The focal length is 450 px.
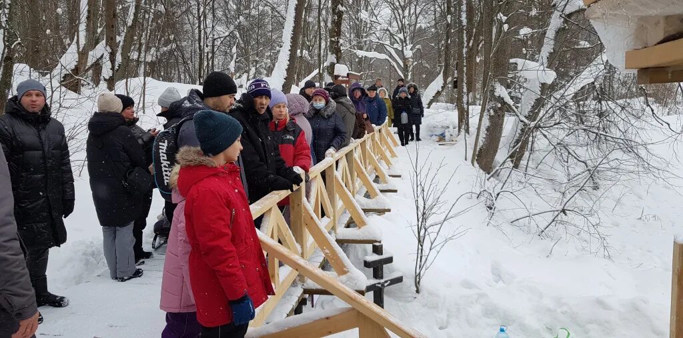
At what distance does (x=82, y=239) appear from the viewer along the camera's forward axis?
502cm

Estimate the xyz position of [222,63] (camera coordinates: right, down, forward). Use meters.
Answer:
(-7.58, -6.75, 28.59)

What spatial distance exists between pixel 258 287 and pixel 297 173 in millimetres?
1520

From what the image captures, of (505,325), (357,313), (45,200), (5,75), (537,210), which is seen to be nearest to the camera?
(357,313)

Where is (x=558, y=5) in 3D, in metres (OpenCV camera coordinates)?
(4.01, -3.03, 8.30)

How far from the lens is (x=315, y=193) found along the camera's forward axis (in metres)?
4.19

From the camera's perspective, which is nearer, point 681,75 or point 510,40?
point 681,75

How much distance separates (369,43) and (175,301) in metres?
31.1

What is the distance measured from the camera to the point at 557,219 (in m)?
8.11

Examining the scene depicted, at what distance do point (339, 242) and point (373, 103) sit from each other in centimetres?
611

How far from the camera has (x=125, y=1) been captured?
653 inches

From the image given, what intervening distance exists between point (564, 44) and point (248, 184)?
8468mm

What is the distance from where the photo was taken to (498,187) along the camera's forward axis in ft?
29.9

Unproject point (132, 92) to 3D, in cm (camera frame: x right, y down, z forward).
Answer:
(-542, -199, 1165)

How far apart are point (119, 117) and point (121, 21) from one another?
15651 millimetres

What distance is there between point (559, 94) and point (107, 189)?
834 centimetres

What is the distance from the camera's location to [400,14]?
22562 millimetres

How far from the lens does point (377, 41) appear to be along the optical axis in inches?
856

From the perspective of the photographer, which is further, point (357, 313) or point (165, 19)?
point (165, 19)

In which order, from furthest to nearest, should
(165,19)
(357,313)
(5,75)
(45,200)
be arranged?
(165,19) → (5,75) → (45,200) → (357,313)

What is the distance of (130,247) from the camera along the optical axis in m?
3.96

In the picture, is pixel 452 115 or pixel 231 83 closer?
pixel 231 83

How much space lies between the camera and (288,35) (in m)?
11.0
